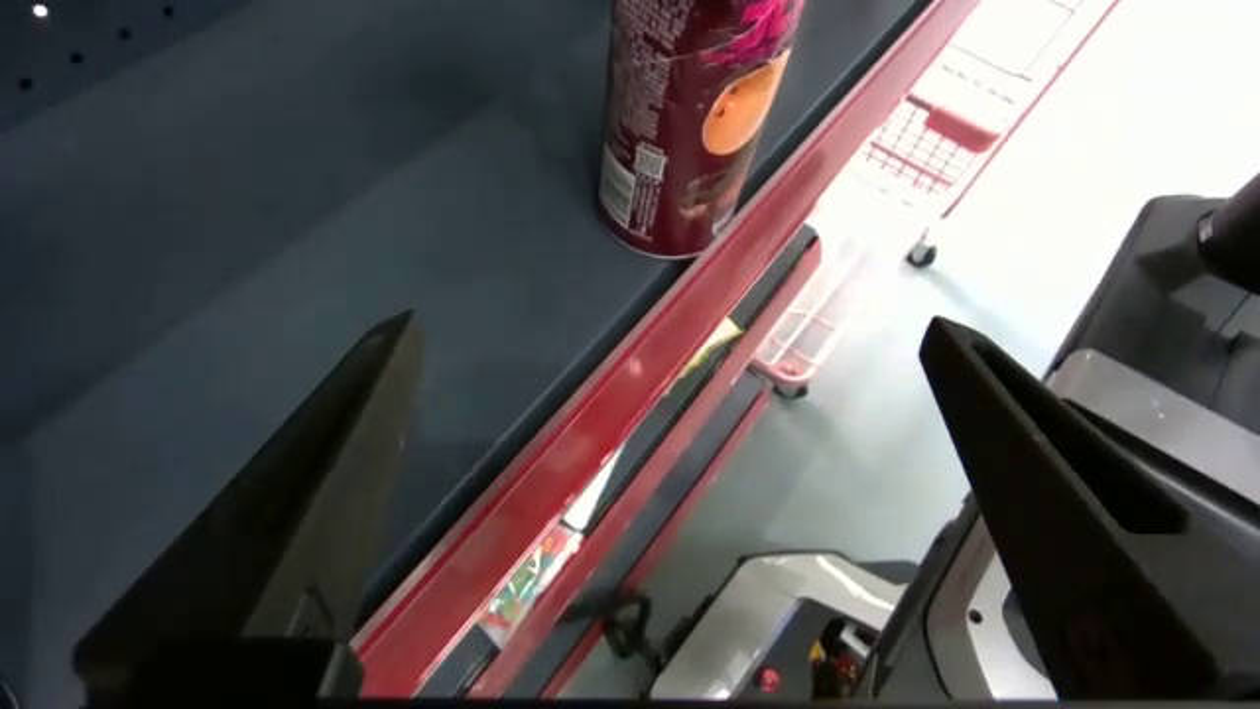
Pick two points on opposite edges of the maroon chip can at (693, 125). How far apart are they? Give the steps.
Physical size ≈ 6.4 cm
Edges: (604, 119), (761, 131)
Apparent size = √((761 - 604)² + (131 - 119)²) = 157 px
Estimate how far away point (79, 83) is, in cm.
32.2
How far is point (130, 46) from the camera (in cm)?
33.0
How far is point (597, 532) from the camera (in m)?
0.666
